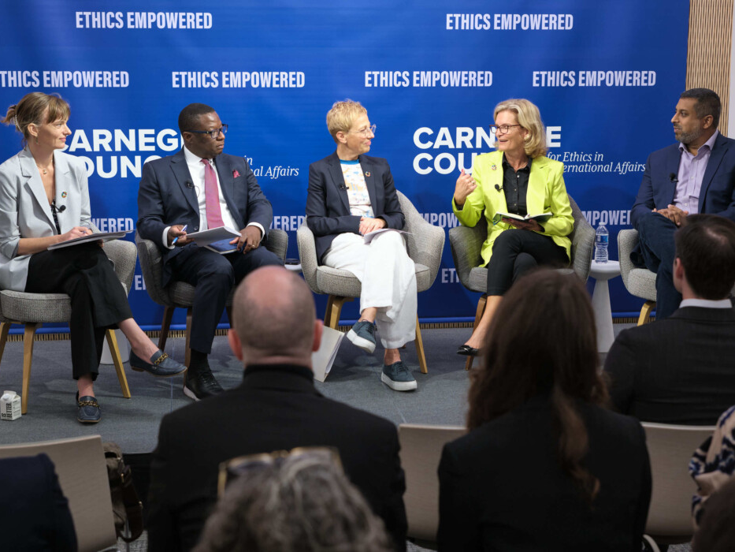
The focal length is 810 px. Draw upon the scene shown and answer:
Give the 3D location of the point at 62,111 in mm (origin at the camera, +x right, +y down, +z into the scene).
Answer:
(-1423, -767, 3780)

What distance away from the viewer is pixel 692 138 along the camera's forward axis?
173 inches

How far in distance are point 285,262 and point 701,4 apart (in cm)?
309

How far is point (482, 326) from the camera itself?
404cm

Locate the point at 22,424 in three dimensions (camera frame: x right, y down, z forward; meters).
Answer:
(-1.48, 0.64, 3.48)

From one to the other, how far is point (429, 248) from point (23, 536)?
3.23 m

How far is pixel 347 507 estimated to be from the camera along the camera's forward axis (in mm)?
630

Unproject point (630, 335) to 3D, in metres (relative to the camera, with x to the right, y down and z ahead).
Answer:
(0.61, 0.14, 1.92)

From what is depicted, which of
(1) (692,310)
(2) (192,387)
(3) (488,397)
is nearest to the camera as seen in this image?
(3) (488,397)

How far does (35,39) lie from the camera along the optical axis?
4.64 meters

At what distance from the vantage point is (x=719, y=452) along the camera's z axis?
143 cm

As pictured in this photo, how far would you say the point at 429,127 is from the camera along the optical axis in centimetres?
505

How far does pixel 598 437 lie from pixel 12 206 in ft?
10.4

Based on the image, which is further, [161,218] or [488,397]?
[161,218]

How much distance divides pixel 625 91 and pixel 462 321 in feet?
5.81

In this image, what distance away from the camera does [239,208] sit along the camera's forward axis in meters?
4.27

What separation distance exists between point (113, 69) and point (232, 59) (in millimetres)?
688

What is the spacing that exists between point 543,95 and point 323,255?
1831mm

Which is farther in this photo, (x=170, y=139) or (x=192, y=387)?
(x=170, y=139)

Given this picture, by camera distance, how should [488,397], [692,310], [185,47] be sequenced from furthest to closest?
[185,47]
[692,310]
[488,397]

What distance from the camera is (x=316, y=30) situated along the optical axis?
16.0 ft

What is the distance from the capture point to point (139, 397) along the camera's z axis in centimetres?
388

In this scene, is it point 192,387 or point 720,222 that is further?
point 192,387
